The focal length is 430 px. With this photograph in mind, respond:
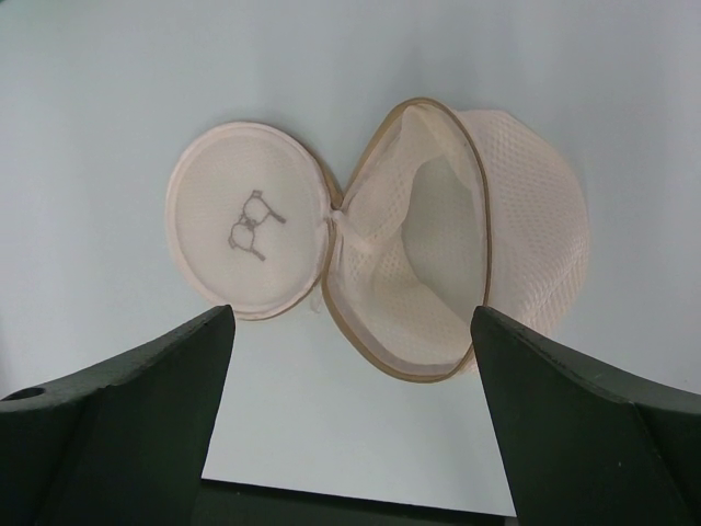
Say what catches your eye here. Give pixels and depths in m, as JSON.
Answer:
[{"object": "bag", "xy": [438, 252], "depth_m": 0.309}, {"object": "lid", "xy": [246, 219], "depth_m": 0.359}]

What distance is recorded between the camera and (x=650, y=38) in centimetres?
25.7

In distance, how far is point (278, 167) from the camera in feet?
1.114

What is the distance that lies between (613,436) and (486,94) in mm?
267

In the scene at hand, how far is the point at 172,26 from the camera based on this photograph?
1.174 ft

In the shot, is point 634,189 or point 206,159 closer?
point 634,189

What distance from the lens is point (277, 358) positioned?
37.1 cm

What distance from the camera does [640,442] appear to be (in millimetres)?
62

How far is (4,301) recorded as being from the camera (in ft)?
1.544

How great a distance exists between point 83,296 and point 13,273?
0.330 ft

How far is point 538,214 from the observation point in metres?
0.241

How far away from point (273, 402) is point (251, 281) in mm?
110

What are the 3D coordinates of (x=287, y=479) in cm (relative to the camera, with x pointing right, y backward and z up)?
(-6.2, -38.6, -19.3)

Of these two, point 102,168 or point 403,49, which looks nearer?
point 403,49

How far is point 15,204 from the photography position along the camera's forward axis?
444 mm

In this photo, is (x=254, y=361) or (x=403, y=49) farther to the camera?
(x=254, y=361)

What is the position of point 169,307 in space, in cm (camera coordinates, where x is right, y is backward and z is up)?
(-17.5, -40.0, -3.9)

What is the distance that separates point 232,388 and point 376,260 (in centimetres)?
19.9
